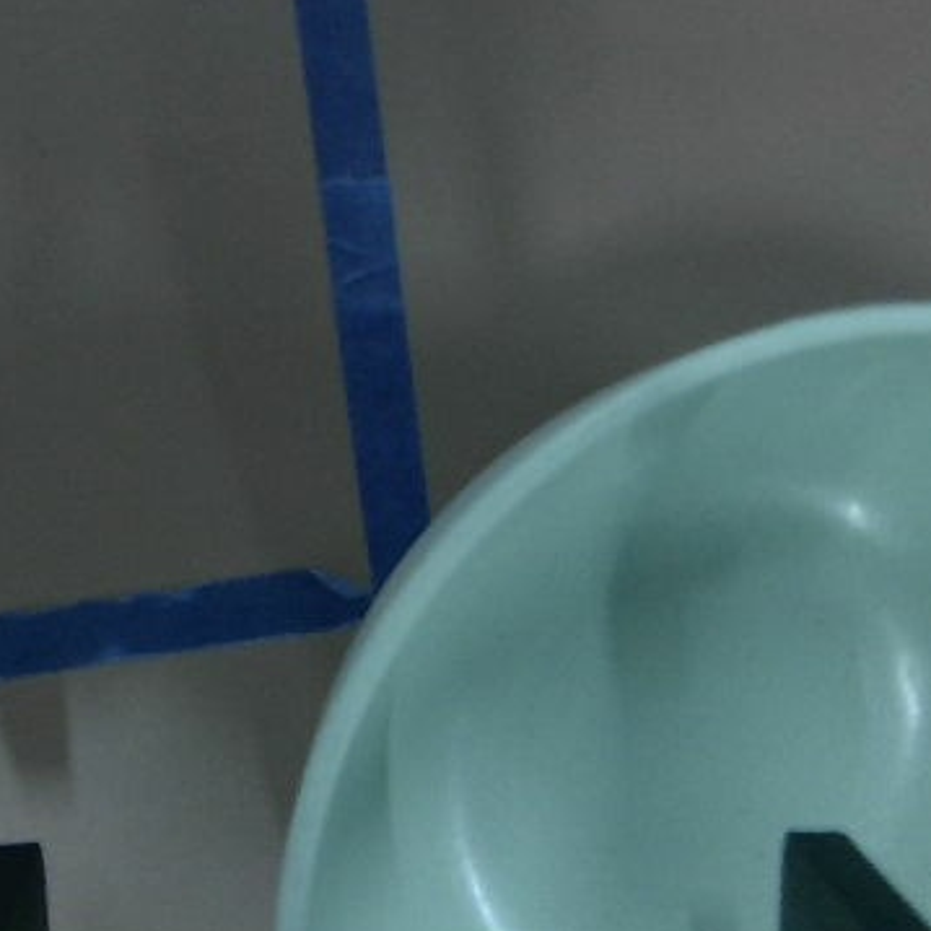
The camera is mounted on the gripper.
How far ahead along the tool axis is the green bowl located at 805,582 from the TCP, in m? 0.019 metres along the approach axis.
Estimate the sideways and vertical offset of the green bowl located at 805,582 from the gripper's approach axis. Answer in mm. Move 59 millimetres right and 34 millimetres up.
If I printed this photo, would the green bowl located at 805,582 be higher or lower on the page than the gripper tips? The green bowl located at 805,582 is higher in the photo.
